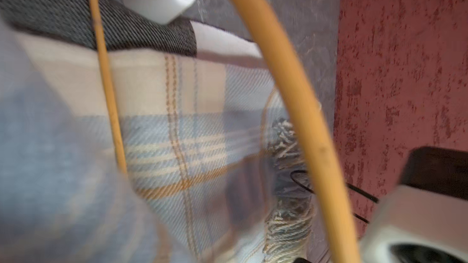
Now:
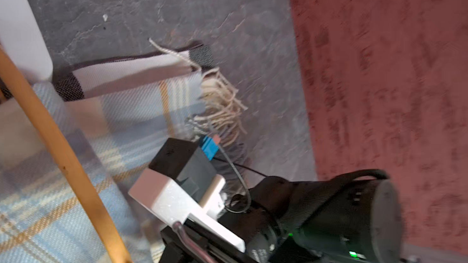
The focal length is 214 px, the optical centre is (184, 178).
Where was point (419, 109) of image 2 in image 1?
hidden
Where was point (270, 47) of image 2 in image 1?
[322, 81]
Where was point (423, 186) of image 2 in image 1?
hidden
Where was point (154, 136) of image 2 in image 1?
[256, 128]
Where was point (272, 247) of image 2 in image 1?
out of view
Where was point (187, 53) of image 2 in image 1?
hidden
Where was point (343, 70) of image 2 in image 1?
[369, 122]
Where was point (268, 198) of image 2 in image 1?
moved
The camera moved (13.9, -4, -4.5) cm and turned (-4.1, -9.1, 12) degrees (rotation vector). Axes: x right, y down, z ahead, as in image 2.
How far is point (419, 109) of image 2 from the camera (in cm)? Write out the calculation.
In image 1: hidden, so can't triangulate
Depth by eye ~ 42.9 cm
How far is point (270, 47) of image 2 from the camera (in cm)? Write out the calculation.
In image 1: (322, 81)
Lens distortion: small, but non-square pixels can throw off triangulation
Depth by eye ~ 44.5 cm
